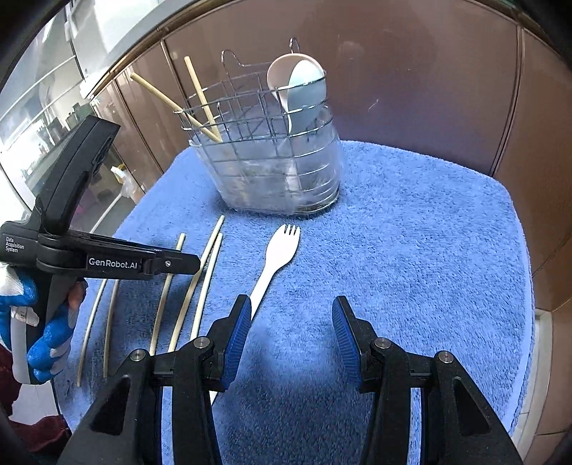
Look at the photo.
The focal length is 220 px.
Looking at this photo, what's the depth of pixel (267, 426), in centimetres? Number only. 11.8
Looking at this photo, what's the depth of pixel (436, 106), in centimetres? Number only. 20.3
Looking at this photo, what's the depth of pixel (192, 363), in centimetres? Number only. 6.4
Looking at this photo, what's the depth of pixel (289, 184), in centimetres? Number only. 19.3
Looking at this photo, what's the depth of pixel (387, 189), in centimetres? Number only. 23.0
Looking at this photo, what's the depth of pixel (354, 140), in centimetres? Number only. 30.8
